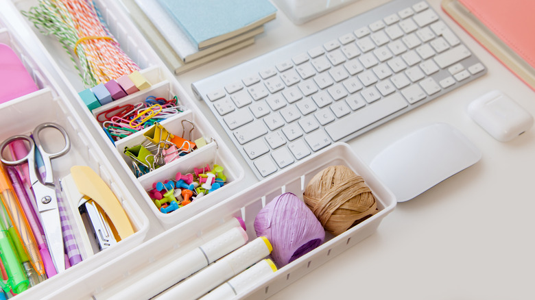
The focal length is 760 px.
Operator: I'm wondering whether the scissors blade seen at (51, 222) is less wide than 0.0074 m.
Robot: no
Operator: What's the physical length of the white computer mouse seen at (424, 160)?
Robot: 0.103 m
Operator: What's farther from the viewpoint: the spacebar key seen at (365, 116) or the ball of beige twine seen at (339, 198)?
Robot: the spacebar key
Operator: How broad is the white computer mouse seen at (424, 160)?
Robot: 0.059 m
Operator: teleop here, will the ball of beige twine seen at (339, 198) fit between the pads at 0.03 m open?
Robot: no
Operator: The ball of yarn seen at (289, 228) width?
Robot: 0.057 m
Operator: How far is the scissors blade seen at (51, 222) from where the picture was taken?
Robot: 0.720 m
